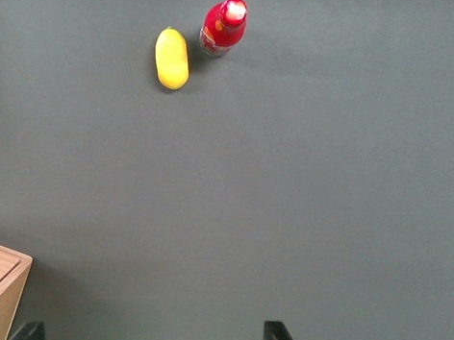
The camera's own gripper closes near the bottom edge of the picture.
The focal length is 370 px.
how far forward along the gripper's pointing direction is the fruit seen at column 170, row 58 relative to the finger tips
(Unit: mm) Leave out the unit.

387

